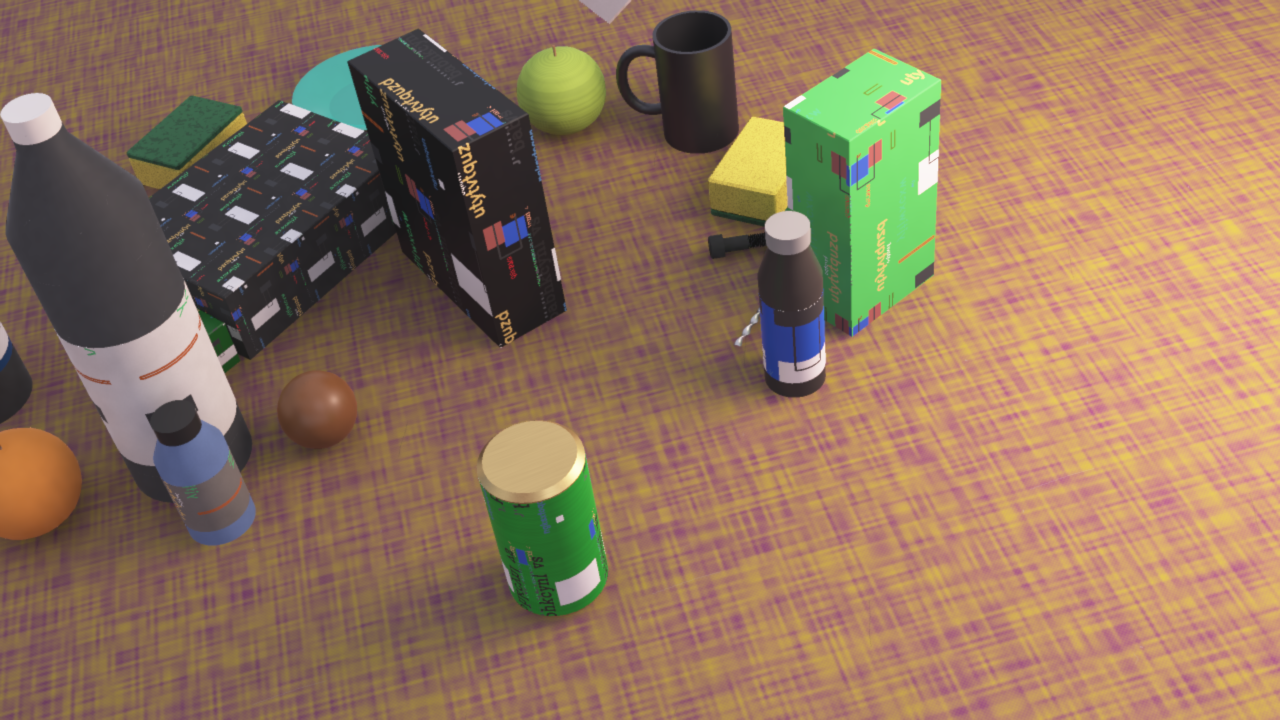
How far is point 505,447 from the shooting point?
90.3 cm

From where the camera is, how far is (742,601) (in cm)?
95.2

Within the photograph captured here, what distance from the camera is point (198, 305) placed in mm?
1157

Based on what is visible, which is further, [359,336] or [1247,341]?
[359,336]

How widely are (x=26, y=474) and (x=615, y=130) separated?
58.1cm

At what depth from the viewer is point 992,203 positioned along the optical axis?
1204 millimetres

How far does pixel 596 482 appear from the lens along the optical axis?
3.404ft

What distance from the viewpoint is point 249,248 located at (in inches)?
45.63

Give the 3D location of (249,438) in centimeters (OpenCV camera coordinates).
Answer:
(-28.7, 5.8, 109.6)

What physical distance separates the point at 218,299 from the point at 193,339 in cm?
13.2

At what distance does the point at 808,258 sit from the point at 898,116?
0.380ft

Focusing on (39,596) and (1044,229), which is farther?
(1044,229)

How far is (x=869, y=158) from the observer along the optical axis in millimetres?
1012

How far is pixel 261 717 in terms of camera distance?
0.93 metres

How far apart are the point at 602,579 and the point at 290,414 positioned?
263mm

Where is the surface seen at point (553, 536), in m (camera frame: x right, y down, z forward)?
(-0.052, 0.107, 0.900)

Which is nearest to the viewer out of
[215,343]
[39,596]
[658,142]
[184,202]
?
[39,596]
